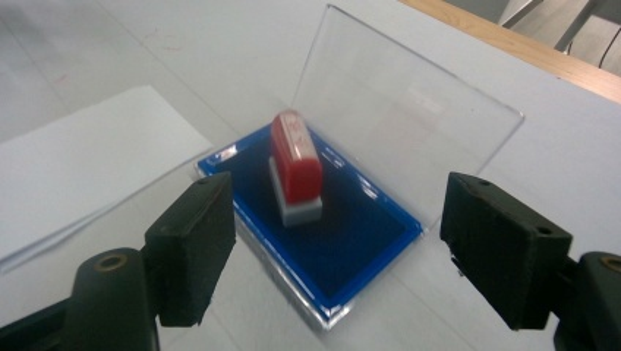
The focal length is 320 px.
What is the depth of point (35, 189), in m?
0.213
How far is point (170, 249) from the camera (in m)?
0.068
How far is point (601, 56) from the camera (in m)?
1.392
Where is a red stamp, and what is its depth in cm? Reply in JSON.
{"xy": [293, 163], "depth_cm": 15.6}
